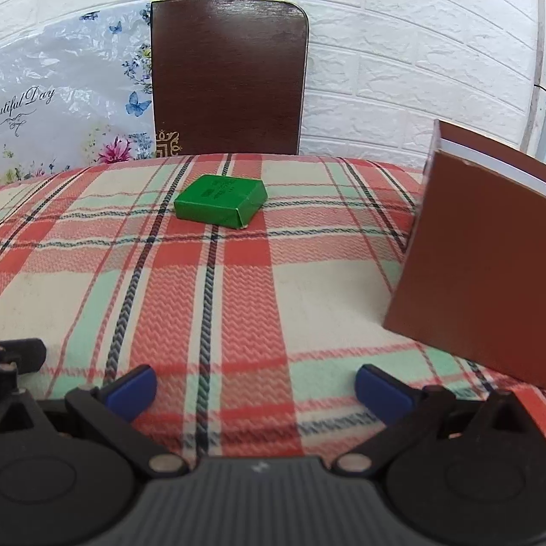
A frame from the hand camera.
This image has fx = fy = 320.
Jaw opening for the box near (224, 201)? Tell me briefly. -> Looks like 71 millimeters.
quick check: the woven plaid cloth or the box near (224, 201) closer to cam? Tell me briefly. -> The woven plaid cloth, it seems.
